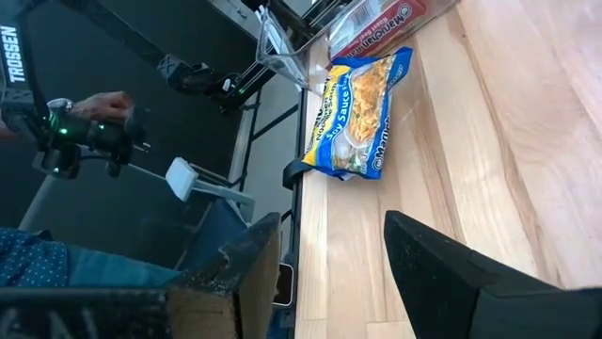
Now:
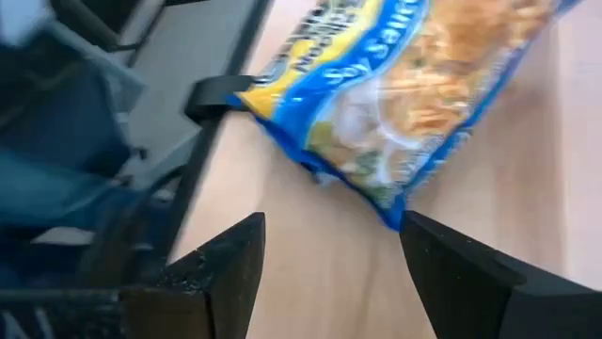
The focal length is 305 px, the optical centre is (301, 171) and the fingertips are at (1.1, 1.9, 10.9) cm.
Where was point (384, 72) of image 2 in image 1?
[347, 125]
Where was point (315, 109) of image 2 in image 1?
[329, 151]
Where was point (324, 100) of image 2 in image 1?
[331, 146]
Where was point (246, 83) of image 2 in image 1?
[303, 156]
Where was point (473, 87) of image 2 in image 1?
[377, 115]
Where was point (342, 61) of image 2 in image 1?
[331, 128]
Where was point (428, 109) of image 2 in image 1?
[366, 131]
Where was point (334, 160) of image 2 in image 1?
[342, 166]
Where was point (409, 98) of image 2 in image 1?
[358, 130]
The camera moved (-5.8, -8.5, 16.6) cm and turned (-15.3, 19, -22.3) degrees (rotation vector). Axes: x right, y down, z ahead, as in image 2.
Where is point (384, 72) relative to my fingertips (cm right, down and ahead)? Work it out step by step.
Same point in image 1: (347, 125)
Lens distortion: small
Without the rotation = (347, 125) rotated by (15.3, -19, 22.3) degrees = (278, 41)
Shift in x = 278 - 384 = -106 px
Pixels from centre = 278 - 301 = -23 px
Depth = (focal length * move right - pixels from centre * move ahead) / shift = (305 * (-5.8) - (-23) * 16.6) / (-106) = (-1769 - (-381.8)) / (-106) = -1387.2 / (-106) = 13.1 cm
Right of the camera = (x - centre x) * depth / focal length = (384 - 301) * 13.1 / 305 = 3.6 cm
Down from the camera = (y - centre y) * depth / focal length = (72 - 171) * 13.1 / 305 = -4.3 cm
Offset = (right, down, depth) - fingertips = (3.6, -4.3, 13.1) - (1.1, 1.9, 10.9) = (2.5, -6.2, 2.2) cm
Would closing now pinch that exact spot? no
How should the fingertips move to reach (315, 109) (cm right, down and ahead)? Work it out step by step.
Same point in image 1: (329, 151)
Lens distortion: small
Without the rotation = (329, 151) rotated by (15.3, -19, 22.3) degrees = (250, 59)
Shift in x = 250 - 315 = -65 px
Pixels from centre = 250 - 301 = -51 px
Depth = (focal length * move right - pixels from centre * move ahead) / shift = (305 * (-5.8) - (-51) * 16.6) / (-65) = (-1769 - (-846.6)) / (-65) = -922.4 / (-65) = 14.2 cm
Right of the camera = (x - centre x) * depth / focal length = (315 - 301) * 14.2 / 305 = 0.7 cm
Down from the camera = (y - centre y) * depth / focal length = (109 - 171) * 14.2 / 305 = -2.9 cm
Offset = (right, down, depth) - fingertips = (0.7, -2.9, 14.2) - (1.1, 1.9, 10.9) = (-0.4, -4.8, 3.3) cm
Would closing now pinch that exact spot? no
